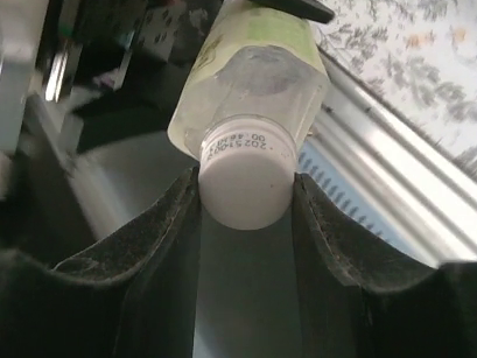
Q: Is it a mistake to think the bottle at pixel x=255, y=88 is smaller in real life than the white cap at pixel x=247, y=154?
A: Yes.
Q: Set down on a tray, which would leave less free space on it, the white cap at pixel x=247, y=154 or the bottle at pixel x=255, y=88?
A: The bottle.
